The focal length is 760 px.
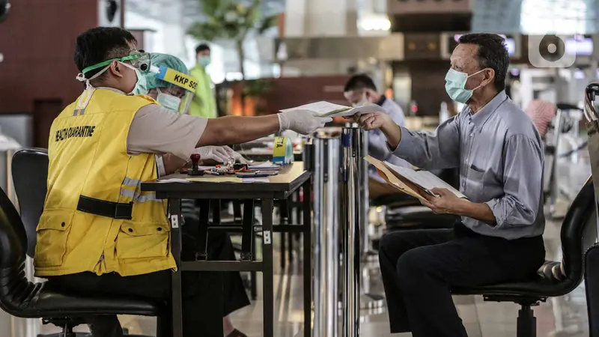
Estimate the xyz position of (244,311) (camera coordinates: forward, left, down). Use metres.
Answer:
(4.07, 0.29, 0.77)

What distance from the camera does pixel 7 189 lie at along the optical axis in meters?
3.43

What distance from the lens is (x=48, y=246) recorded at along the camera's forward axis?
230 cm

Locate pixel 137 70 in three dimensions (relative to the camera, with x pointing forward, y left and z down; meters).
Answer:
(2.50, 0.53, -0.32)

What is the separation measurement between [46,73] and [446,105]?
20.8ft

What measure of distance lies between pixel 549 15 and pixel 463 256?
16624 mm

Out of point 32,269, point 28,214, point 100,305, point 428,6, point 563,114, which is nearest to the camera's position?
point 100,305

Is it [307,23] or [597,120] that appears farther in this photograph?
[307,23]

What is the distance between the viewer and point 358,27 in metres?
15.2

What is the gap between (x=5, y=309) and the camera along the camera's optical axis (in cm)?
229

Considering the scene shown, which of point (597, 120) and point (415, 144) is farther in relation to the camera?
point (415, 144)

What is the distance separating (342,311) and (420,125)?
9650 millimetres

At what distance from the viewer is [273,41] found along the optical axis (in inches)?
540

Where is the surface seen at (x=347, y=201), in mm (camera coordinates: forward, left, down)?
(2539, -161, 109)

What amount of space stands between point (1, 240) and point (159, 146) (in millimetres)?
535

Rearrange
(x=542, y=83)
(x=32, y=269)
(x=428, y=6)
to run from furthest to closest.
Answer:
(x=428, y=6)
(x=542, y=83)
(x=32, y=269)

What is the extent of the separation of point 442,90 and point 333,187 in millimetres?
11363

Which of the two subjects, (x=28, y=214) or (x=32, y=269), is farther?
(x=32, y=269)

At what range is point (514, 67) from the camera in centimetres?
1369

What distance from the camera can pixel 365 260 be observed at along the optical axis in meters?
5.46

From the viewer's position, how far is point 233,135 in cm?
234

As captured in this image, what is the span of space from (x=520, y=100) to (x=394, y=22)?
13.5ft

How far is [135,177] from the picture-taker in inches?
90.4
